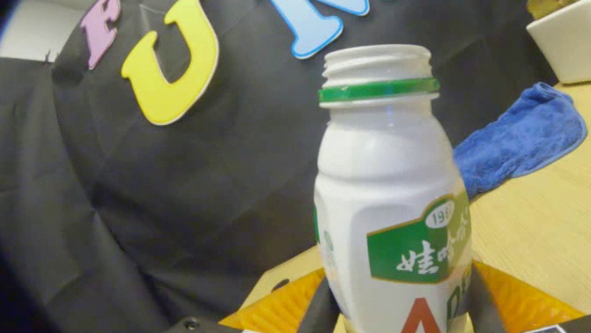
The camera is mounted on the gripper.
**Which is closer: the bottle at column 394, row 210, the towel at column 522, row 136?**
The bottle.

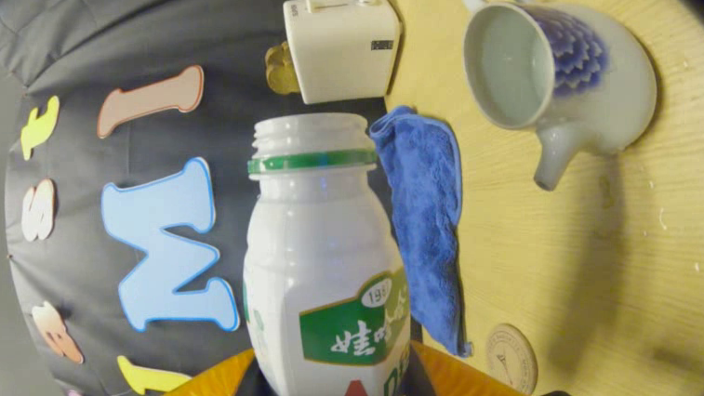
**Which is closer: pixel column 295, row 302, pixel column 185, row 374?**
Pixel column 295, row 302.

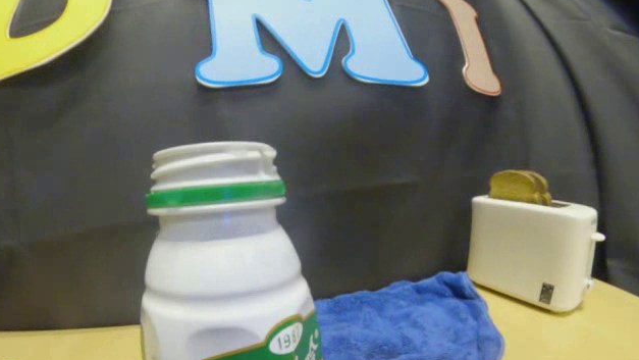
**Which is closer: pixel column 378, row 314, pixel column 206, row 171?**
Pixel column 206, row 171.

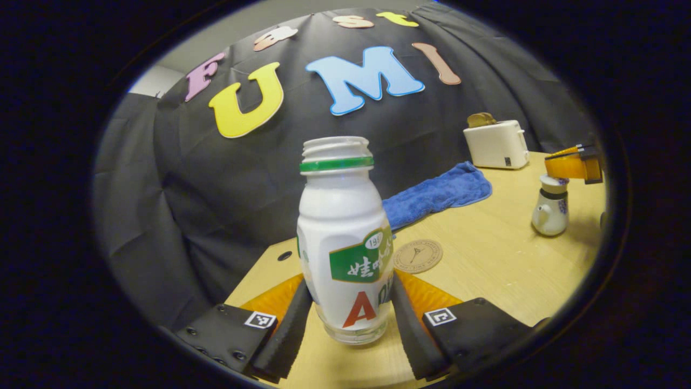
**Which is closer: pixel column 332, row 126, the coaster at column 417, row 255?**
The coaster at column 417, row 255.

